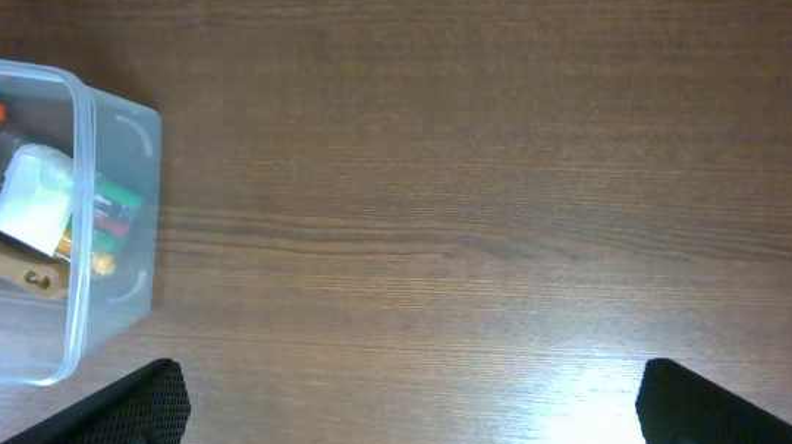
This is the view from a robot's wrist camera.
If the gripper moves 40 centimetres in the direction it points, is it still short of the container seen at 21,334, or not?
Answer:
no
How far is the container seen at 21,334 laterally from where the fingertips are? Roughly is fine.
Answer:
Roughly 12 inches to the left for the container seen at 21,334.
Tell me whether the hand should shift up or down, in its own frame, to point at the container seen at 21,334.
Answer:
For pointing at the container seen at 21,334, the required vertical shift in the end effector's frame is down.
